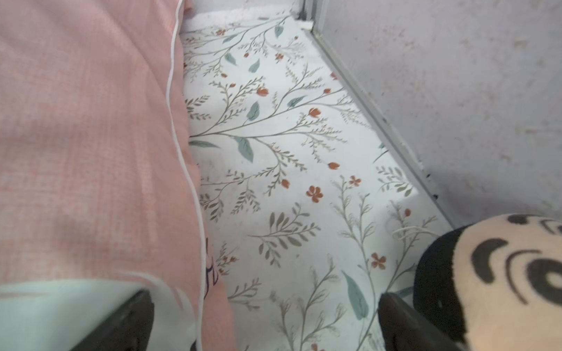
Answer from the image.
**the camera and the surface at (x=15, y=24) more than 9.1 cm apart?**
yes

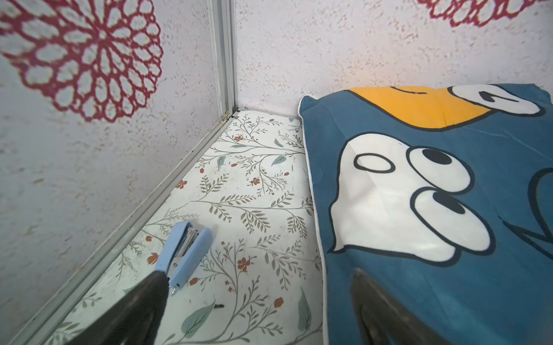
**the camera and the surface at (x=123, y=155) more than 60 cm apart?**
no

